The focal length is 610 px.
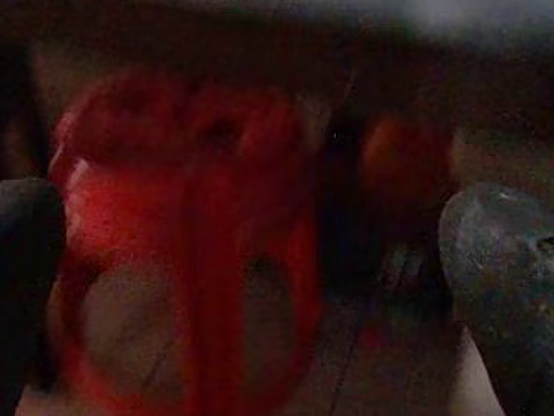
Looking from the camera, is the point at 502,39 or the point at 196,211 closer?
the point at 502,39

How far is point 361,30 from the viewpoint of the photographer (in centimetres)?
27.6

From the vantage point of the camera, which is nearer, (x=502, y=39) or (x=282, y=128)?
(x=502, y=39)

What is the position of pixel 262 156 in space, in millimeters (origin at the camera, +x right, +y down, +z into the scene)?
(-14, -49, 570)

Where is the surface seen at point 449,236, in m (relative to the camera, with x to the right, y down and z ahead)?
(0.028, 0.005, 0.103)

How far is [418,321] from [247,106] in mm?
533

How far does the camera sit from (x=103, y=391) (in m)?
0.809

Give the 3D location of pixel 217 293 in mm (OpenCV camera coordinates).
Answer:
(-54, 76, 548)

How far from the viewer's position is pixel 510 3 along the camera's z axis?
0.264m

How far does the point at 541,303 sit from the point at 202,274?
0.469 m

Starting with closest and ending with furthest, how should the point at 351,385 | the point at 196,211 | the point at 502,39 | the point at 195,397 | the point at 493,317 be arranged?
the point at 493,317 → the point at 502,39 → the point at 196,211 → the point at 195,397 → the point at 351,385

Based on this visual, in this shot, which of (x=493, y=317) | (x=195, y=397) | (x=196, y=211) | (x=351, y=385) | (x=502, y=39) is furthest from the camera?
(x=351, y=385)

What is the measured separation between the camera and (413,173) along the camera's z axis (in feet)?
2.847

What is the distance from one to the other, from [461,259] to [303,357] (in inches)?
29.41

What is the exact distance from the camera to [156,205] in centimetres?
50.4

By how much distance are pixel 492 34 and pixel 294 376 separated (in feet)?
2.021

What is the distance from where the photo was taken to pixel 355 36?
0.280 meters

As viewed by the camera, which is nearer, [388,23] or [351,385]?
[388,23]

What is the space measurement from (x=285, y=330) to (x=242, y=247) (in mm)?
399

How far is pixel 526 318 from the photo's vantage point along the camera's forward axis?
0.256ft

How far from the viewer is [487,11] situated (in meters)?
0.257

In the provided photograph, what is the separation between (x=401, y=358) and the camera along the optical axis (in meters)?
0.954
